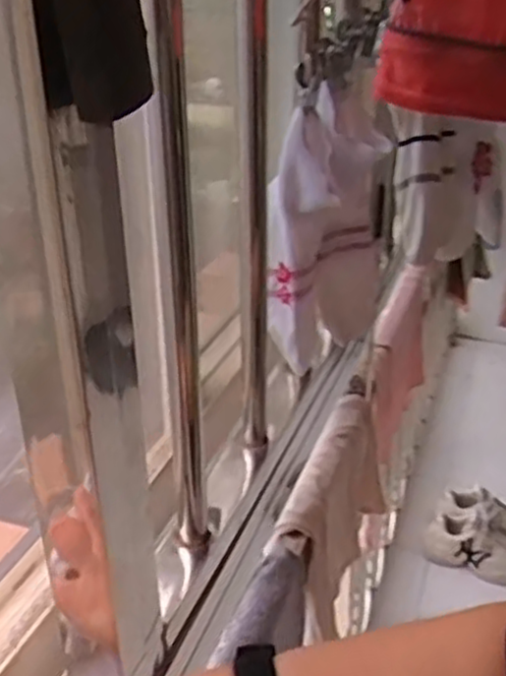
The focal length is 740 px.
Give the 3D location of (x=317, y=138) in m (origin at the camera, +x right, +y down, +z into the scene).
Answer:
(0.051, -0.157, 0.581)

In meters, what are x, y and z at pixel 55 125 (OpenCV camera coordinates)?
(-0.071, -0.077, 0.270)

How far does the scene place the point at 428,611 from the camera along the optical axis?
1858 millimetres

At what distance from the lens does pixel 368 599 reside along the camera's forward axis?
1.620 m

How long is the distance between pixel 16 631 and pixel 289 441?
33.8 centimetres

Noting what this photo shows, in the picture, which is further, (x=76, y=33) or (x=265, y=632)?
(x=265, y=632)

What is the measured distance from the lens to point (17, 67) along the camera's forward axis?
0.865 ft

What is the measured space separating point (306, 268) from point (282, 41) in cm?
18.7

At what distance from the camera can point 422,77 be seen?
1.142ft

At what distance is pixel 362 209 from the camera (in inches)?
25.25

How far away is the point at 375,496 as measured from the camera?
1.101 m

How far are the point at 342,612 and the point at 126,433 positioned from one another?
1.227 meters

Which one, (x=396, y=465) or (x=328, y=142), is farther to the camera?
(x=396, y=465)

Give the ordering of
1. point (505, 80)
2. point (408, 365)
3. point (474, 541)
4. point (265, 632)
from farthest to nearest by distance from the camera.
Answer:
point (474, 541) > point (408, 365) > point (265, 632) > point (505, 80)

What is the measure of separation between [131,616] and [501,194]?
1676 millimetres

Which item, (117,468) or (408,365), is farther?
(408,365)

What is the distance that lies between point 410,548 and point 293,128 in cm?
153.7

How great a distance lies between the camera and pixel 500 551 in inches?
73.06

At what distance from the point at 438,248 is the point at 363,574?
0.967m

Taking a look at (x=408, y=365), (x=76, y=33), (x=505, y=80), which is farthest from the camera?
(x=408, y=365)

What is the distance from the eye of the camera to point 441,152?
2.489 ft

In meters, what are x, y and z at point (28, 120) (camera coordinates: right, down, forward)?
(-0.082, -0.079, 0.273)

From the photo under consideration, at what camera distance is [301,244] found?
619 millimetres
